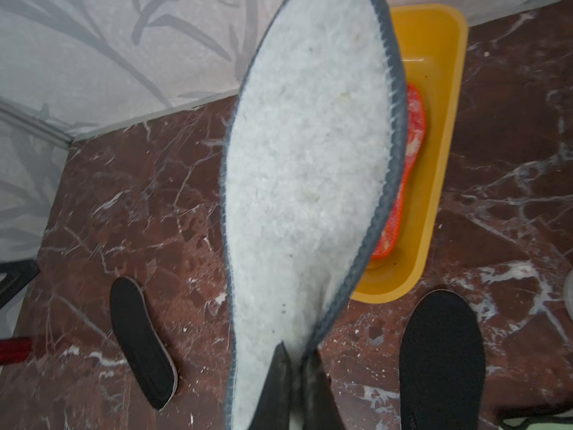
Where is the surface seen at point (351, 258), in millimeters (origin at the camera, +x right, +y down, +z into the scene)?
(22, 14, 81)

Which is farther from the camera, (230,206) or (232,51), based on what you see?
(232,51)

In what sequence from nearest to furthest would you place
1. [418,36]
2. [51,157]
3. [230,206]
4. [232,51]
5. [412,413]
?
[230,206] < [412,413] < [418,36] < [232,51] < [51,157]

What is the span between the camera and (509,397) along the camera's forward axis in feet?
0.762

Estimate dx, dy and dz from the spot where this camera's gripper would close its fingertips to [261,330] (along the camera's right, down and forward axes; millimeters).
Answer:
(-13, -7, 4)

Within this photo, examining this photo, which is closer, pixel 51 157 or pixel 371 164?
pixel 371 164

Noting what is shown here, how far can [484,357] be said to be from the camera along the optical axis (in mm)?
242

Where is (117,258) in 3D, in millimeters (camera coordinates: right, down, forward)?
(-339, 82, 496)

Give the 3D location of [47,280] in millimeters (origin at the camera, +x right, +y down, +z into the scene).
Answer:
(-538, 139, 561)

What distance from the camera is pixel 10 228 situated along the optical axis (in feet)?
2.050

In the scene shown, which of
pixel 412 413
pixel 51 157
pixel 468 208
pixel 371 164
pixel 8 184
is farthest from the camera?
pixel 51 157

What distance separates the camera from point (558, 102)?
0.930 ft

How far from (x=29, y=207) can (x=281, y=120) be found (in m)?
0.876

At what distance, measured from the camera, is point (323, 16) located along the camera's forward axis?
0.096 meters

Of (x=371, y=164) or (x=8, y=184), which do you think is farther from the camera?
(x=8, y=184)

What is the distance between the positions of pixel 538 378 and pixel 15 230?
1.023 metres

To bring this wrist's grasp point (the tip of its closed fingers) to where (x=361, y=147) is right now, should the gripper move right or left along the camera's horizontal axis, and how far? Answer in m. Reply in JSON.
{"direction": "right", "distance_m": 0.022}

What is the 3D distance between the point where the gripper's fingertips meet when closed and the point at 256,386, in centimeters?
2.1

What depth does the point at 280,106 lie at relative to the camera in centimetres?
10.3

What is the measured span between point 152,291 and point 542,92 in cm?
63.9

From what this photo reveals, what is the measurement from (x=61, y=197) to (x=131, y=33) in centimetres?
43.9

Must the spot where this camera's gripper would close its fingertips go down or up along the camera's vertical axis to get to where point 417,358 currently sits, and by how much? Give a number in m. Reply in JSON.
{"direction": "down", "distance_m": 0.098}

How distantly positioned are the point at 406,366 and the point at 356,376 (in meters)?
0.058

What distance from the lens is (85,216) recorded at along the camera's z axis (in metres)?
0.572

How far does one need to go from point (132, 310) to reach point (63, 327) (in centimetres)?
19.9

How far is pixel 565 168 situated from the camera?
0.264m

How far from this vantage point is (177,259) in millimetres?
437
